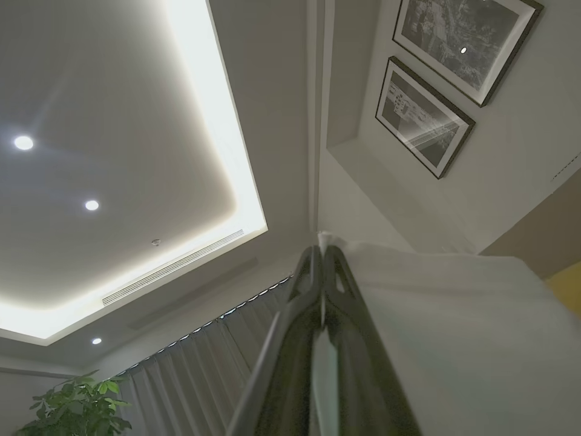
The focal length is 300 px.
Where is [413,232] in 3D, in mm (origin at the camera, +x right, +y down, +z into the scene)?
(781, 89, 1812)

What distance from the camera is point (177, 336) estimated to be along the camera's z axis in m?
3.432

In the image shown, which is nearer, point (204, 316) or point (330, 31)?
point (330, 31)

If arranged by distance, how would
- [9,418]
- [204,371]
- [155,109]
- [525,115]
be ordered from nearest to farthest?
1. [525,115]
2. [155,109]
3. [9,418]
4. [204,371]

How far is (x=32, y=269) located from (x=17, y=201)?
0.627m

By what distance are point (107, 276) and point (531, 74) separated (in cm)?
304.9

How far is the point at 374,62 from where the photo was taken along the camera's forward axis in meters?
1.781

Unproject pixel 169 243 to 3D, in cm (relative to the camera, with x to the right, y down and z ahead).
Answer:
(-103.5, 22.0, 265.4)

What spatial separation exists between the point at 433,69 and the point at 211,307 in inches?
128.99

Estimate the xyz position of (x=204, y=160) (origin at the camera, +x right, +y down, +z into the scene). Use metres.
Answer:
(-0.603, -0.411, 2.194)

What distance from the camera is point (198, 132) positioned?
2016 millimetres

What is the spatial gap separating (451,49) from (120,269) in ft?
9.105

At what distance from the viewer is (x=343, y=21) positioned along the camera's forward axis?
157.1 cm

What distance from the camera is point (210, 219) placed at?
2.682m

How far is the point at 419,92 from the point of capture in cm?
152.9

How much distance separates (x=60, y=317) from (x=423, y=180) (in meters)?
3.119

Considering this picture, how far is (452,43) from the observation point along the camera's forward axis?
1.240 meters

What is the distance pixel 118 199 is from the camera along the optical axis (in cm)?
209.7

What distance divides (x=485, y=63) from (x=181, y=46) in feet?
4.780

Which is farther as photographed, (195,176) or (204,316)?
(204,316)

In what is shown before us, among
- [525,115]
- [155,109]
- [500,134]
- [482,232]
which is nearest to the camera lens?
[525,115]

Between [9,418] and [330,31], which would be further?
[9,418]

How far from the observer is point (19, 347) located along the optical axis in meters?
2.635
